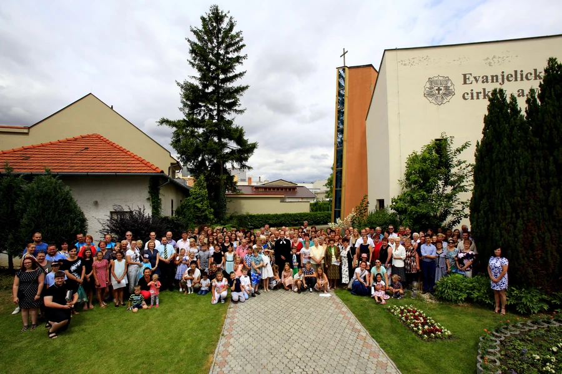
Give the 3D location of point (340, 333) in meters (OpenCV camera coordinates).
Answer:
(1.33, 3.27, 6.12)

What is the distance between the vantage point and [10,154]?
39.1 feet

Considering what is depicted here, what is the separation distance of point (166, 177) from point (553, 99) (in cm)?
1352

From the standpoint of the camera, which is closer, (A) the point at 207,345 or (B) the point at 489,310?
(A) the point at 207,345

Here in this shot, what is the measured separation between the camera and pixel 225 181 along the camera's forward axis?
23344 millimetres

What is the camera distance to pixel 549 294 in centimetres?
685

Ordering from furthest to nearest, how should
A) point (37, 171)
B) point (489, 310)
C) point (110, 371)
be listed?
point (37, 171), point (489, 310), point (110, 371)

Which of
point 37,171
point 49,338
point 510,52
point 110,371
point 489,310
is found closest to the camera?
point 110,371

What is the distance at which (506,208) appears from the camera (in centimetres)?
730

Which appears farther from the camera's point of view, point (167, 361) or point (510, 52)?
point (510, 52)

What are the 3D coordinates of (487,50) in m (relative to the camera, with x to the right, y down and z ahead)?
(10.12, -6.69, 13.42)

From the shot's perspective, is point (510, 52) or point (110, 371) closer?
point (110, 371)

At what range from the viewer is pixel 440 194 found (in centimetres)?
1163

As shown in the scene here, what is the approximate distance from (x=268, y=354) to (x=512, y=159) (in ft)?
26.2

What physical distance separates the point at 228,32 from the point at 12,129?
55.5 feet

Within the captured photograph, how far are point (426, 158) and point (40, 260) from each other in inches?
535

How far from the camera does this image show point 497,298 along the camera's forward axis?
714 cm

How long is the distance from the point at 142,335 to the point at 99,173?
772cm

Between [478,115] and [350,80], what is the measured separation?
10.5 metres

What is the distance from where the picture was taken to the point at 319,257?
9.04 meters

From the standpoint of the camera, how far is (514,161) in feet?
24.3

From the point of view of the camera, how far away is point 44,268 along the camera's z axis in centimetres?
669

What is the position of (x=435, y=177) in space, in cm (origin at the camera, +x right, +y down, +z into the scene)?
(661, -41, 1170)
